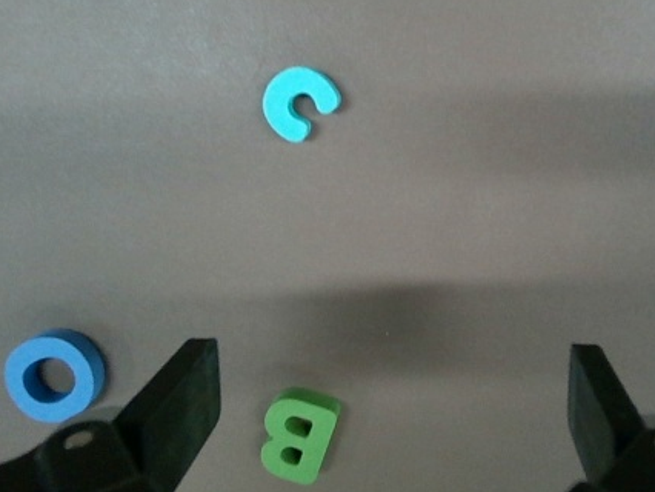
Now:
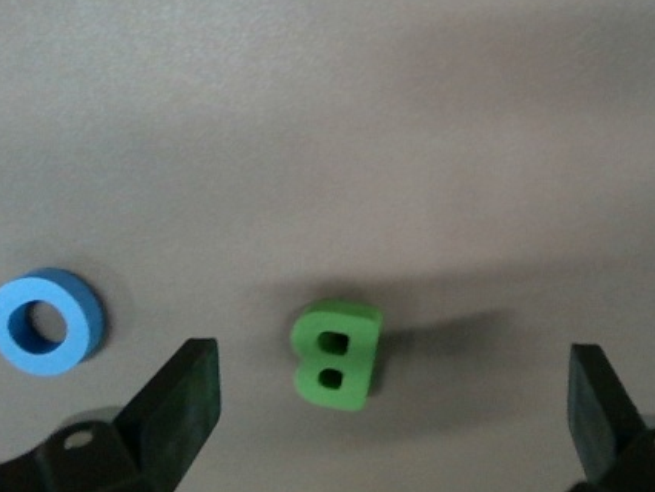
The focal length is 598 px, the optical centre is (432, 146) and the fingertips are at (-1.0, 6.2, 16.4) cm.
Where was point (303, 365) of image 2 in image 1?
[270, 441]
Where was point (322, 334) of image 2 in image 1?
[290, 418]
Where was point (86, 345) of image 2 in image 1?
[90, 397]
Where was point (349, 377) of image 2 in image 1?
[307, 456]
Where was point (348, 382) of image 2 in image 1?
[305, 459]
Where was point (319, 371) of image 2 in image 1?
[282, 448]
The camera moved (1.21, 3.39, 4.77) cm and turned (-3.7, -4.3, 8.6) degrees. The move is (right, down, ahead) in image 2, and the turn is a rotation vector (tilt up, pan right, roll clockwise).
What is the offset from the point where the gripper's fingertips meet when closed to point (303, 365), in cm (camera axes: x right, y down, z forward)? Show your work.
Match in image 1: (270, 441)
Lens distortion: small
With the camera's turn undone = (270, 441) rotated by (3.7, 4.3, -8.6) degrees = (362, 407)
Parallax in x = 362 - 303 = 59 px
Pixels from centre = 362 - 432 = -70 px
Depth = (focal length * move right - pixels from centre * move ahead) / parallax = (598 * 1.21 - (-70) * 4.77) / 59 = (723.58 - (-333.9)) / 59 = 1057.48 / 59 = 17.9 cm
Right of the camera = (x - centre x) * depth / focal length = (303 - 432) * 17.9 / 598 = -3.9 cm
Down from the camera = (y - centre y) * depth / focal length = (365 - 146) * 17.9 / 598 = 6.6 cm
From the fingertips = (right, down, depth) - fingertips = (-3.9, 6.6, 17.9) - (-1.0, 6.2, 16.4) = (-2.9, 0.4, 1.5) cm
Between the fingers? no
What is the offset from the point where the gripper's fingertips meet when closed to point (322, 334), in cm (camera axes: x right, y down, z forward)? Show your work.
Match in image 1: (290, 418)
Lens distortion: small
With the camera's turn undone = (290, 418) rotated by (3.7, 4.3, -8.6) degrees = (377, 384)
Parallax in x = 377 - 322 = 55 px
Pixels from centre = 377 - 432 = -55 px
Depth = (focal length * move right - pixels from centre * move ahead) / parallax = (598 * 1.21 - (-55) * 4.77) / 55 = (723.58 - (-262.35)) / 55 = 985.93 / 55 = 17.9 cm
Right of the camera = (x - centre x) * depth / focal length = (322 - 432) * 17.9 / 598 = -3.3 cm
Down from the camera = (y - centre y) * depth / focal length = (334 - 146) * 17.9 / 598 = 5.6 cm
From the fingertips = (right, down, depth) - fingertips = (-3.3, 5.6, 17.9) - (-1.0, 6.2, 16.4) = (-2.3, -0.6, 1.5) cm
Between the fingers? no
